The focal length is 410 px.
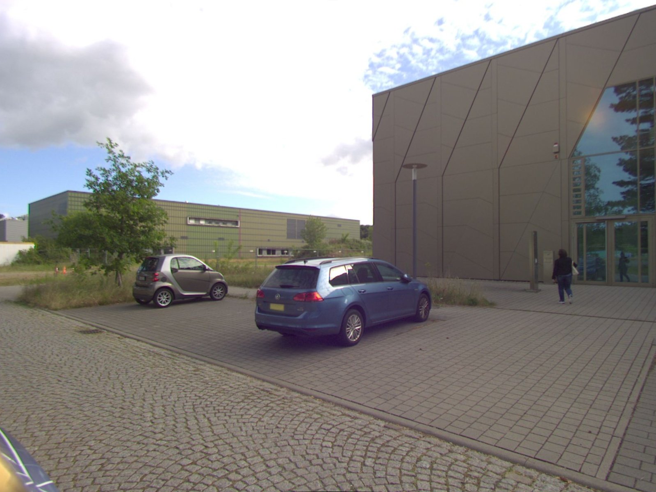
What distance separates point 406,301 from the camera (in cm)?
820

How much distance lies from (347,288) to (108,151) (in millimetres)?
12381

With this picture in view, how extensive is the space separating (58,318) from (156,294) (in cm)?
242

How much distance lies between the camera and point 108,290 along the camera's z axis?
48.5 ft

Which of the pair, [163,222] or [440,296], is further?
[163,222]

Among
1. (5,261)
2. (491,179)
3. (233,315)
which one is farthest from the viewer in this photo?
(5,261)

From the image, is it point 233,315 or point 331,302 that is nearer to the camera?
point 331,302

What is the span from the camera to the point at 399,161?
21.5 meters

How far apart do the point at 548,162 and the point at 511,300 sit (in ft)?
25.4

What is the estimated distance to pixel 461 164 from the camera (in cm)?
1922

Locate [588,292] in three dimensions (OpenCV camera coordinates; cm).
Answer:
(873, 150, 1355)

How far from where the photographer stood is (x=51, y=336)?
8.13 m

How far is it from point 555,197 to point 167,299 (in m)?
15.0

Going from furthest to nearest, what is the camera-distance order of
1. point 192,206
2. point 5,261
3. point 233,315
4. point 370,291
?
1. point 192,206
2. point 5,261
3. point 233,315
4. point 370,291

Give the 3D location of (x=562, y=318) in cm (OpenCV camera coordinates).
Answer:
(515, 155, 887)

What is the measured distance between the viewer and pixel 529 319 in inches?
349

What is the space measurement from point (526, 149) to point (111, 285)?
17317mm

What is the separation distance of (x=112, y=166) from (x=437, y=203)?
1410 centimetres

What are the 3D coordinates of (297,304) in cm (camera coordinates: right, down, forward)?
(-47, 90, 646)

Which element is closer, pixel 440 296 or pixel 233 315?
pixel 233 315

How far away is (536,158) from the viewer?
55.7ft

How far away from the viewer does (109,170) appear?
1553 cm

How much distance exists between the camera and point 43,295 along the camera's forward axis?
14.2 meters
